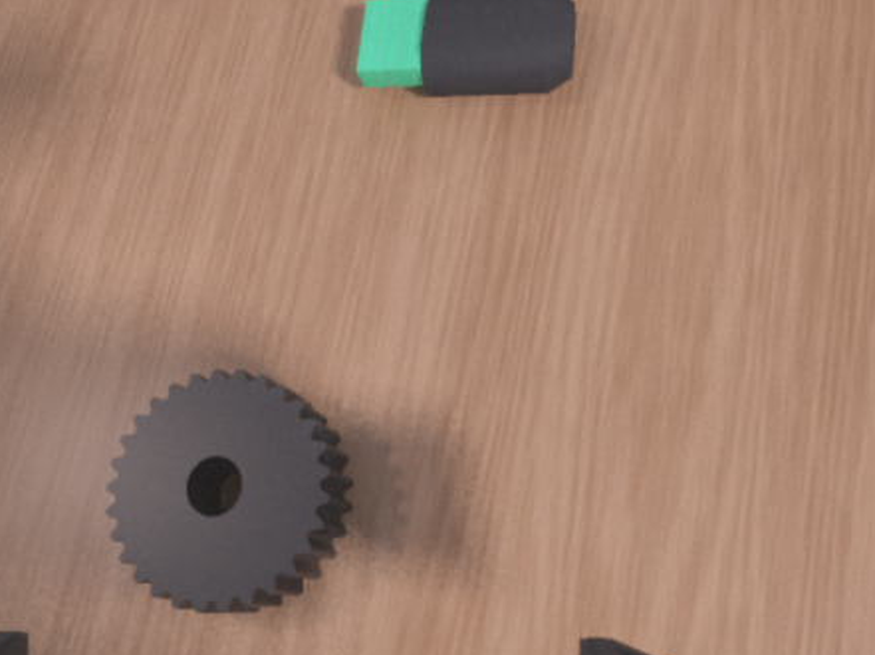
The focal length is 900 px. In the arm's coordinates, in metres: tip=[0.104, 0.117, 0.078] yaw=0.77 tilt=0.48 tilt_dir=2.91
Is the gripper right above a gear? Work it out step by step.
Gear: at (193, 477)
Spot straight below the gripper: (388, 641)
Offset right in the image ≈ -0.046 m
Offset up in the image ≈ 0.037 m
Image right, in the arm's axes = (cos(yaw), sin(yaw)) = (cos(0.77), sin(0.77)) = (0.718, 0.696)
Image up, in the arm's axes = (-sin(yaw), cos(yaw)) = (-0.696, 0.718)
Move = offset right × image right + offset up × image up = -0.046 × (0.718, 0.696) + 0.037 × (-0.696, 0.718) = (-0.059, -0.005) m
New position = tip + move = (0.104, 0.117) + (-0.059, -0.005) = (0.045, 0.112) m
Length of the move = √((-0.059)² + (-0.005)²) = 0.059 m
Lined up (within 0.02 m)? 0.059 ≥ 0.02, so no
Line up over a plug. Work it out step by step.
Plug: at (471, 42)
Spot straight below the gripper: (388, 641)
Offset right in the image ≈ 0.026 m
Offset up in the image ≈ 0.147 m
Image right, in the arm's axes = (cos(yaw), sin(yaw)) = (cos(0.77), sin(0.77)) = (0.718, 0.696)
Image up, in the arm's axes = (-sin(yaw), cos(yaw)) = (-0.696, 0.718)
Move = offset right × image right + offset up × image up = 0.026 × (0.718, 0.696) + 0.147 × (-0.696, 0.718) = (-0.084, 0.124) m
New position = tip + move = (0.104, 0.117) + (-0.084, 0.124) = (0.020, 0.241) m
Length of the move = √((-0.084)² + 0.124²) = 0.150 m
Lined up before the move (within 0.02 m)? 0.150 ≥ 0.02, so no
